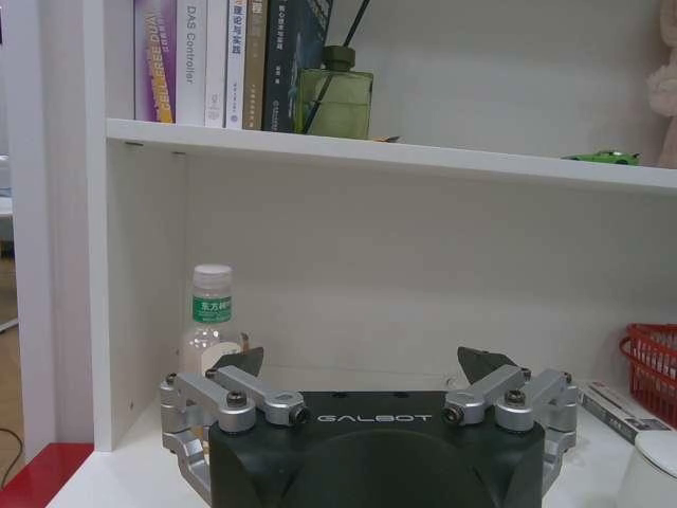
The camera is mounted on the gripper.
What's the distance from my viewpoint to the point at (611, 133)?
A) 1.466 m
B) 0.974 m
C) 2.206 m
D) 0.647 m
D
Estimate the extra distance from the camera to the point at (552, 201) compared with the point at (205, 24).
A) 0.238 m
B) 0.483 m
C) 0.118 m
A
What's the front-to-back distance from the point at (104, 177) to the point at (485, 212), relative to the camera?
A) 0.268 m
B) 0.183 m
A
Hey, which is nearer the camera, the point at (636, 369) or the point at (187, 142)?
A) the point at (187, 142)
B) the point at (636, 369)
A
